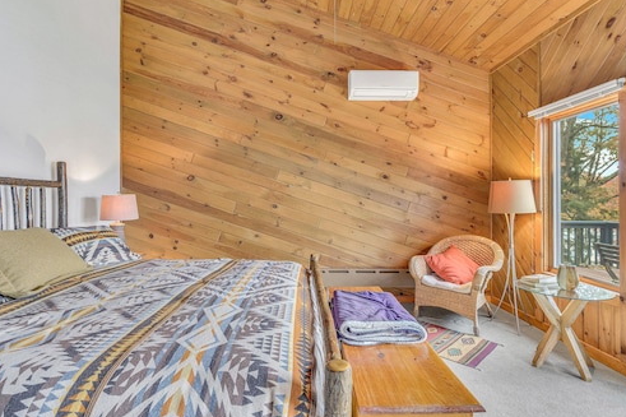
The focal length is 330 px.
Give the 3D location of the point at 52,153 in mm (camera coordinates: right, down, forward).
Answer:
(-2127, -454, 2682)

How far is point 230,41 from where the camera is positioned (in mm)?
3560

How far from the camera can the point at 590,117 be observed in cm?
268

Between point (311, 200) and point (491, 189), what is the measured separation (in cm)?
183

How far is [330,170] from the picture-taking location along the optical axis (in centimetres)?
364

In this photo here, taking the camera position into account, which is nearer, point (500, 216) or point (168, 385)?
point (168, 385)

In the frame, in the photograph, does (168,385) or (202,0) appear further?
(202,0)

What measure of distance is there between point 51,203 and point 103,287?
1552 millimetres

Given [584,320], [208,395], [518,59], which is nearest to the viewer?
[208,395]

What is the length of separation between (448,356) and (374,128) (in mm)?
2308

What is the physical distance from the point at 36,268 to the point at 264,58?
2.83m

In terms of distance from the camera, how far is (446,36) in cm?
328

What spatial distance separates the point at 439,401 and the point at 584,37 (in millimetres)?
2999

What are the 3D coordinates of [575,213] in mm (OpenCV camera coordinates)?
(2274, 38, 2851)

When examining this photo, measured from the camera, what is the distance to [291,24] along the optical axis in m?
3.53

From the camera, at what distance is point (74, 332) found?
1.17 meters

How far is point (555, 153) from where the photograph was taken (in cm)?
303

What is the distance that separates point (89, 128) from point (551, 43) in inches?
171

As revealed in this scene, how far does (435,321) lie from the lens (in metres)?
3.19

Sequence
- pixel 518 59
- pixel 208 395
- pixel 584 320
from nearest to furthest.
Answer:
pixel 208 395, pixel 584 320, pixel 518 59

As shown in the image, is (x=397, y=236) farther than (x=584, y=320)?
Yes

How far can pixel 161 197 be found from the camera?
3691 millimetres

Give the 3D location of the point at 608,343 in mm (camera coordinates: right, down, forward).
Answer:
(2160, 980, 2448)
